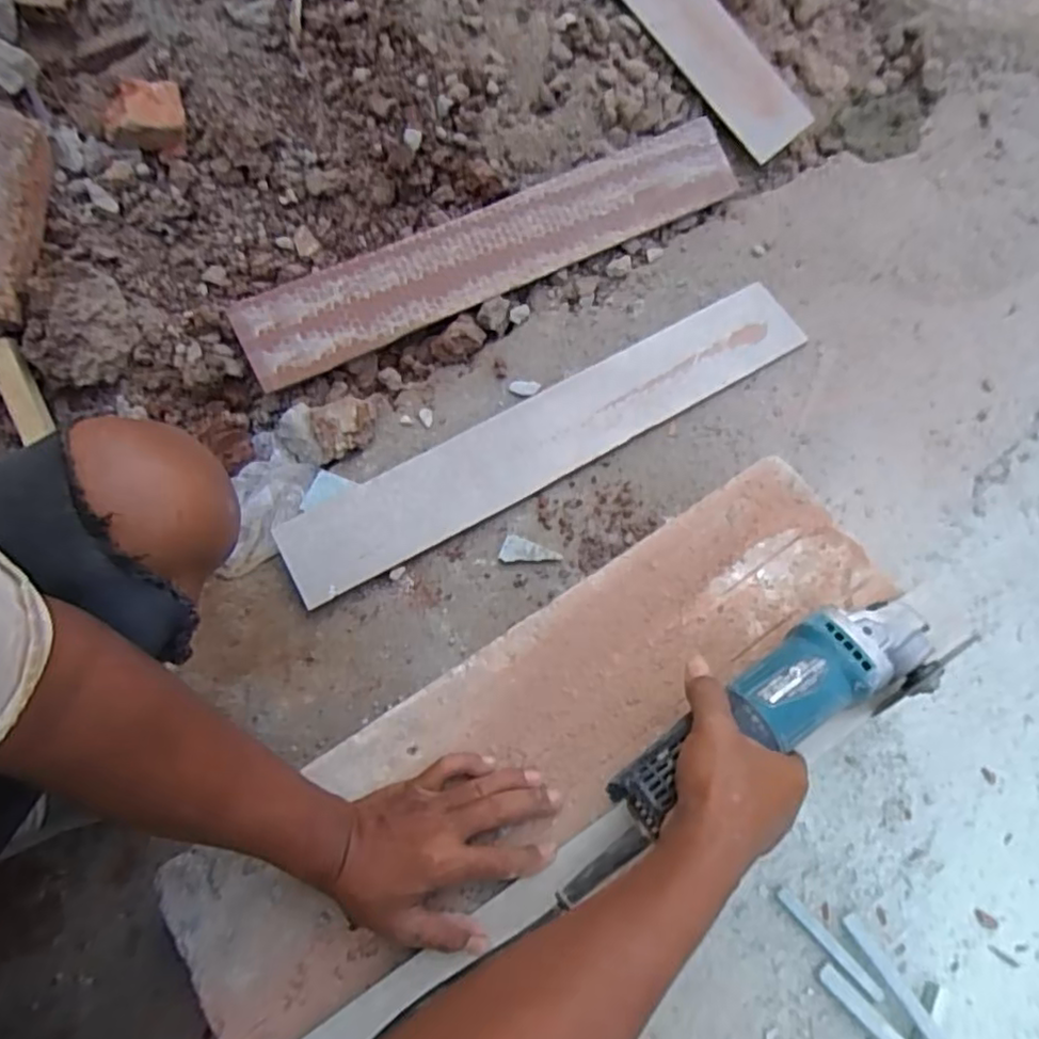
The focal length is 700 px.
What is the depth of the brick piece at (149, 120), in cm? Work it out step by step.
Edges: (103, 116), (186, 117)
Physical size ≈ 8.4 cm
Apparent size = √((186 − 103)² + (117 − 116)²) = 83 px
Distance = focal length × physical size ÷ apparent size = 700 × 8.4 ÷ 83 = 70.8 cm
